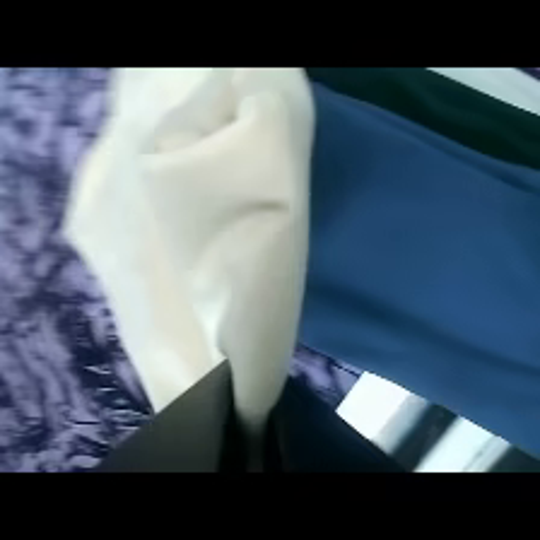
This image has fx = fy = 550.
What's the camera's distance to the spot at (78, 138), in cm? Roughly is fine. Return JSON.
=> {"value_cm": 56}
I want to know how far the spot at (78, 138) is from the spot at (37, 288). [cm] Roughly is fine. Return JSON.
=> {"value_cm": 19}
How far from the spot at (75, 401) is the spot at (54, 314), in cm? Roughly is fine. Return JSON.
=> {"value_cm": 11}
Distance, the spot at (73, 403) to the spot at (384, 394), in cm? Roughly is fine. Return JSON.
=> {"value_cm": 38}
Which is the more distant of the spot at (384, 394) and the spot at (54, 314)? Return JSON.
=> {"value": "spot at (54, 314)"}
